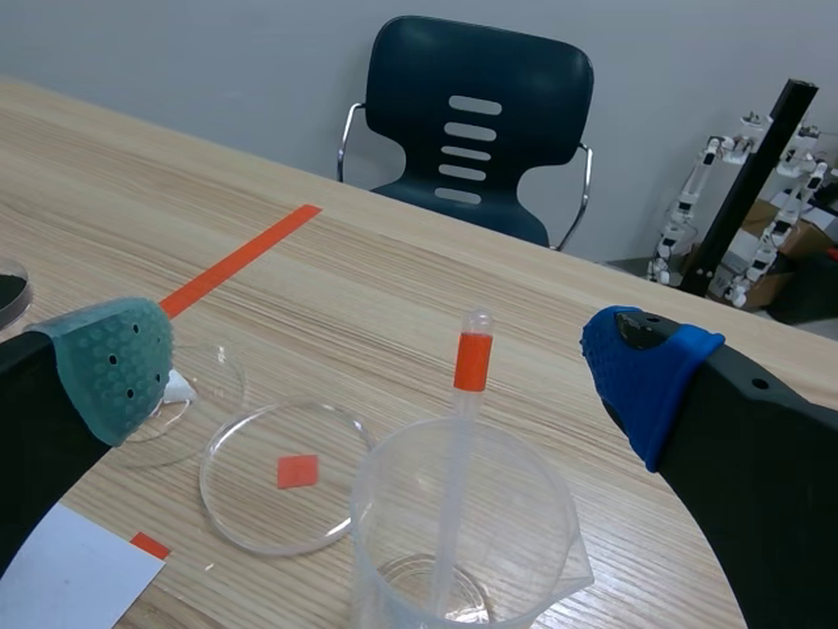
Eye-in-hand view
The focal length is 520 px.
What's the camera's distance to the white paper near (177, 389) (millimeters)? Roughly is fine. 291 millimetres
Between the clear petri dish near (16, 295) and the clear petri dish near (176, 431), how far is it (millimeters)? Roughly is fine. 169 millimetres
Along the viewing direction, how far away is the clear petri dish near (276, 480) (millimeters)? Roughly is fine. 268 millimetres
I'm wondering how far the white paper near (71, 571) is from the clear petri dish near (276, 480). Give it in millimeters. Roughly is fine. 93 millimetres
